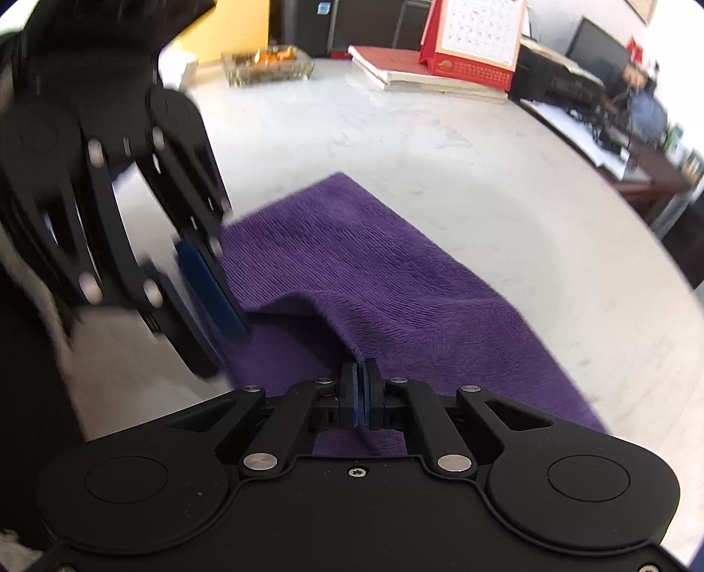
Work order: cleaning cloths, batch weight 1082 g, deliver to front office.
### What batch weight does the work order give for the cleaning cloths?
The batch weight is 1082 g.

### need distance pixel (522, 391) to pixel (84, 201)
(in centimeters) Number only.
22.6

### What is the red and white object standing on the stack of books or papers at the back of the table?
It is a desk calendar.

### How far away does pixel (84, 201) sit from the point where this was shot, in centimeters? Number only.
9.2

### Q: distance between pixel (478, 54) and the desk calendar @ (475, 39), in centimeters? Number only.
2.8

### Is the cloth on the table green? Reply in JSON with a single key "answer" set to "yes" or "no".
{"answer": "no"}

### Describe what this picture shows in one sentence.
A black gripper pinches a fold of purple cloth on a pale tabletop, with another gripper at the left and office items in the background.

